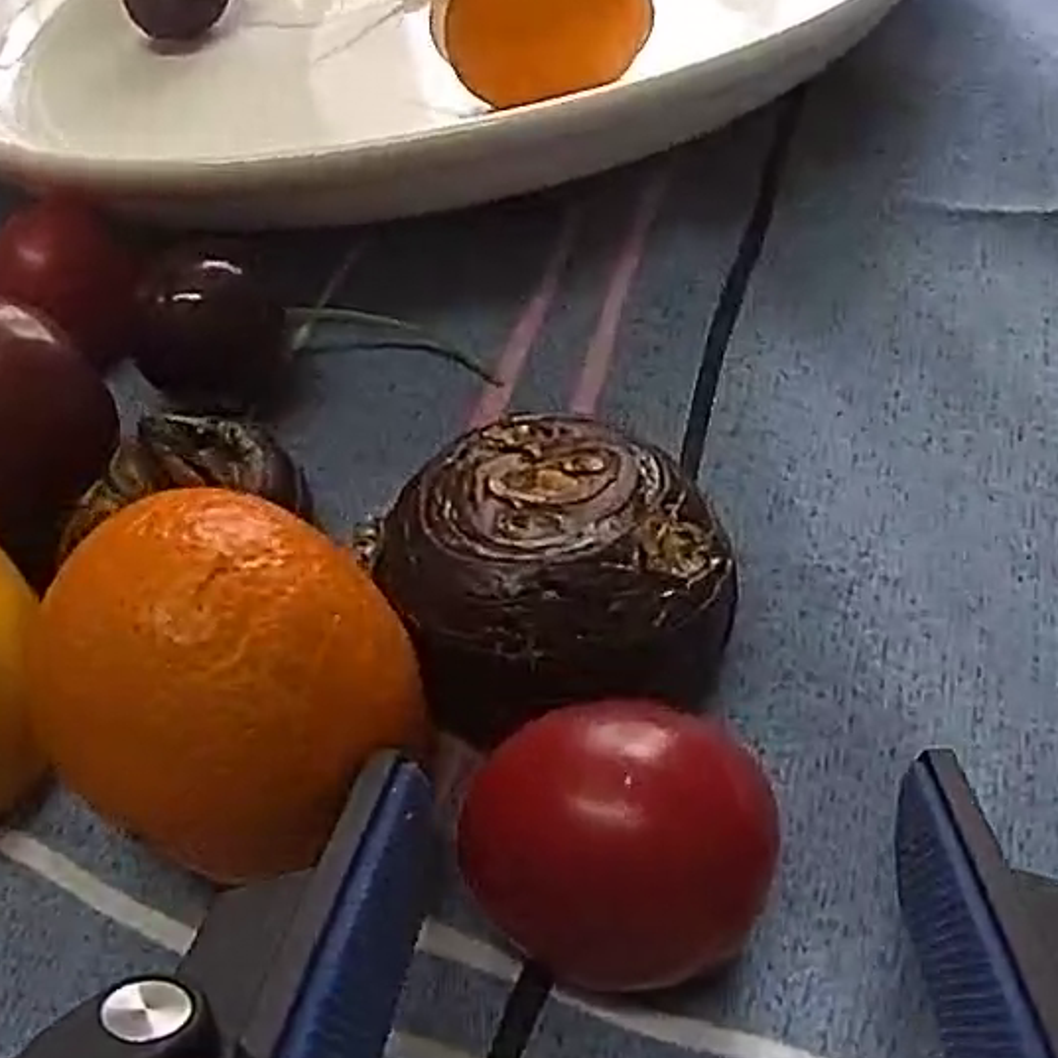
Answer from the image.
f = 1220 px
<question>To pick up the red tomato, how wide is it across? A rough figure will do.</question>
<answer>3 cm</answer>
